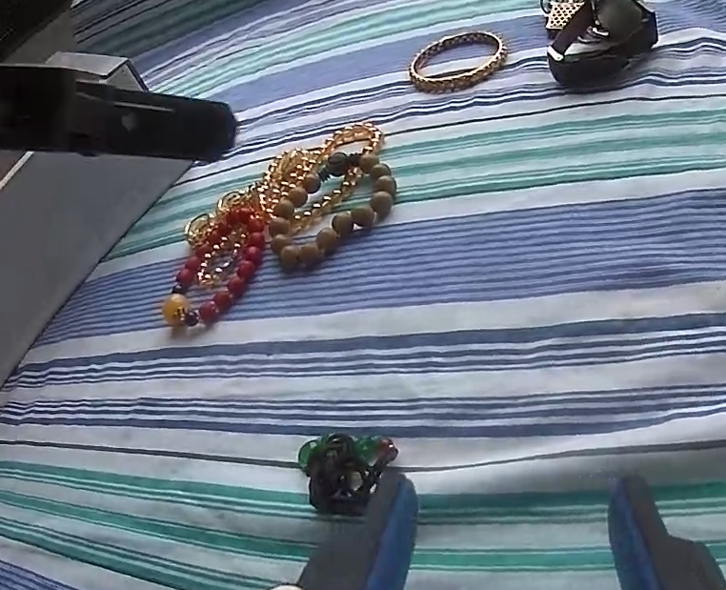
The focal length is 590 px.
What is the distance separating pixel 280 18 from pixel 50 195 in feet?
1.07

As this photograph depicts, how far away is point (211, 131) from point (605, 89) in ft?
0.76

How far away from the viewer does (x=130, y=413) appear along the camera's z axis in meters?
0.30

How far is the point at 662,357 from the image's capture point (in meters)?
0.19

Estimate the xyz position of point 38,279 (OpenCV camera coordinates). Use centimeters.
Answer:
(-24.2, -1.5, 38.2)

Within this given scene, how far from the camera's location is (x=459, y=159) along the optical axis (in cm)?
30.6

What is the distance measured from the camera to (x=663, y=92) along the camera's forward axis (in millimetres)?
277

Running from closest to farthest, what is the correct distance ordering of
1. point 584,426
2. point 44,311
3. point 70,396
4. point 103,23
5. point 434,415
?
point 584,426
point 434,415
point 70,396
point 44,311
point 103,23

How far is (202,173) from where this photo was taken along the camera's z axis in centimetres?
41.9

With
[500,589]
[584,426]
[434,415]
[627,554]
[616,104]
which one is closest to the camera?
[627,554]

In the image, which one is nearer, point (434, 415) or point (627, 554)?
point (627, 554)

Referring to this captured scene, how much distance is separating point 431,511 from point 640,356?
9.6cm

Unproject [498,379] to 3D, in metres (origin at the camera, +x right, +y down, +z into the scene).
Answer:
(0.051, 0.032, 0.217)

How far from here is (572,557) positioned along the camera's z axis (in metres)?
0.17

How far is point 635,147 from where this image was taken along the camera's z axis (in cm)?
26.2

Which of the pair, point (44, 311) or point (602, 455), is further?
point (44, 311)

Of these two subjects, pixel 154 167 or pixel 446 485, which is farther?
pixel 154 167

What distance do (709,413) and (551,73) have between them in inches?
9.25

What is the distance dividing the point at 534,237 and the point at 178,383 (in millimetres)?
193

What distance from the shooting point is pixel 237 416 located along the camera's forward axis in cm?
26.4

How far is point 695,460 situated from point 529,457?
0.06 m

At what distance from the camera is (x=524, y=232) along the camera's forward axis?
0.26 meters

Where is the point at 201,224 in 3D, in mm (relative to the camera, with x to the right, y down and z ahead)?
(-104, -45, 361)
